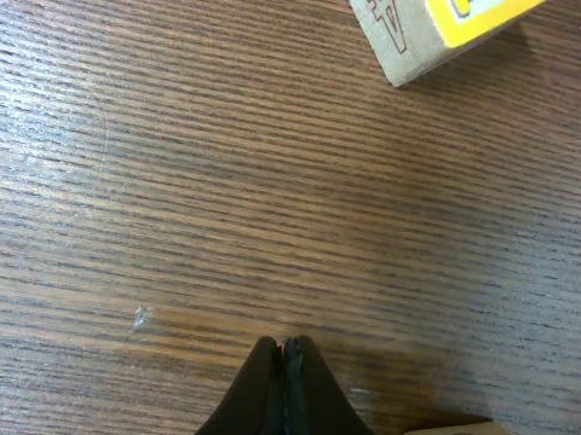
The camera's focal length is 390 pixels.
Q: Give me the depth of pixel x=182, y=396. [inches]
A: 4.3
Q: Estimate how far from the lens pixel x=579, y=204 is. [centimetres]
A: 12.0
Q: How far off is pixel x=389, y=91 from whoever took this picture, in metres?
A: 0.111
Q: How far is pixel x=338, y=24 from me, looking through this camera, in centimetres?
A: 10.9
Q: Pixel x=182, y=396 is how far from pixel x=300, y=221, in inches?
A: 2.3
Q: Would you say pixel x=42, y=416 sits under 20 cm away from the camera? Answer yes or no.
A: yes
